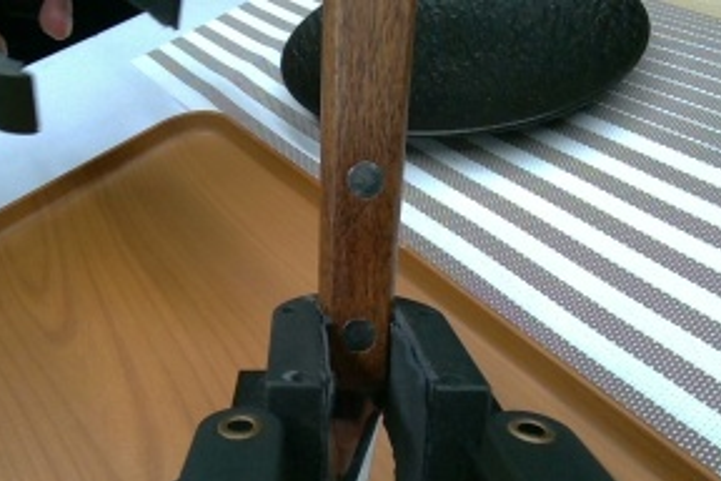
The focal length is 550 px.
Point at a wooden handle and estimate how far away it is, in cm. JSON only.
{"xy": [369, 26], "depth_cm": 7.7}
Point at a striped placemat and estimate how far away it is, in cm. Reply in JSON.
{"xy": [627, 221], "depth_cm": 24.2}
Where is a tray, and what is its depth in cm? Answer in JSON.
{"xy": [11, 377], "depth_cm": 24.8}
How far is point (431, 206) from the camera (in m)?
0.270
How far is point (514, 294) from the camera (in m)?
0.229
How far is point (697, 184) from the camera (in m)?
0.248
